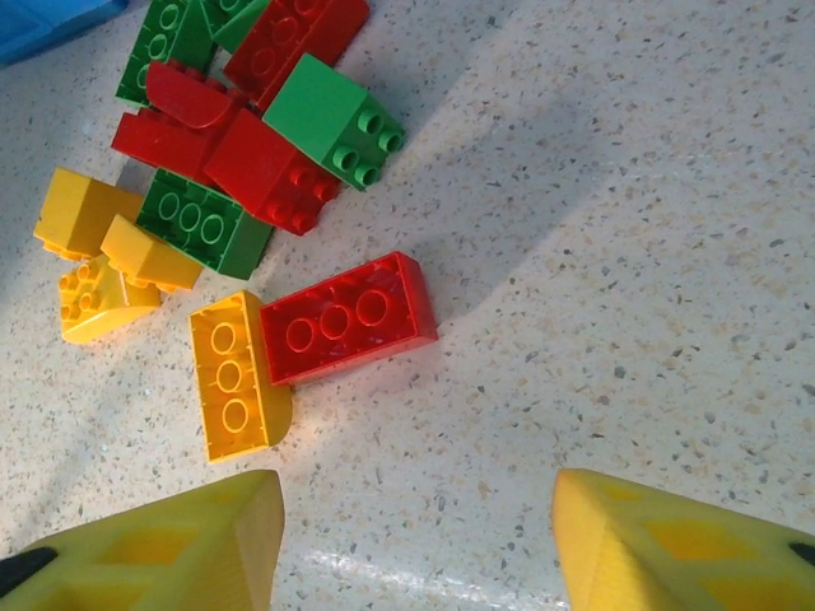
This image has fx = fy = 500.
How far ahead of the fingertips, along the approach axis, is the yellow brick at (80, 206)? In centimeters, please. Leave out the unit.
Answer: 17
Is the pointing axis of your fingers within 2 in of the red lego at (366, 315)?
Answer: Yes.
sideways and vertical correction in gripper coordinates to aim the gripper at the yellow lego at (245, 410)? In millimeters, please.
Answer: 68 to the left, 52 down
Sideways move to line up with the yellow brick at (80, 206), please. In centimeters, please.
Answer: 16 to the left
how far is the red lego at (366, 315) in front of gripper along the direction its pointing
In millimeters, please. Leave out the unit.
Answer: 92
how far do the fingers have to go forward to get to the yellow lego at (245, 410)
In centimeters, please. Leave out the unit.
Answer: 9
